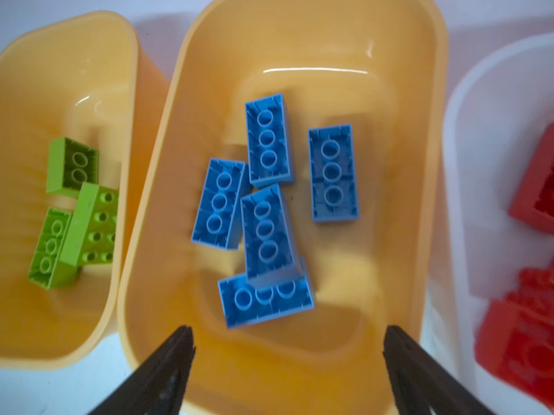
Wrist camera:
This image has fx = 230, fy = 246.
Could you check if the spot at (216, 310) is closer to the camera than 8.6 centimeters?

no

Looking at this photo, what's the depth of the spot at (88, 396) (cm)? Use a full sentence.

Measured from the camera, the spot at (88, 396) is 21.5 centimeters away.

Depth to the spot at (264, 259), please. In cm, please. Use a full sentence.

The distance from the camera to the spot at (264, 259) is 14.5 centimeters.

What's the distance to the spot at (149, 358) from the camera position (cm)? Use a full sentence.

From the viewpoint of this photo, the spot at (149, 358) is 7.7 centimeters away.

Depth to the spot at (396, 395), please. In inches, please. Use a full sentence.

Measured from the camera, the spot at (396, 395) is 3.3 inches away.

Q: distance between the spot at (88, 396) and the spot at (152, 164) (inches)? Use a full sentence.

The distance of the spot at (88, 396) from the spot at (152, 164) is about 8.4 inches.

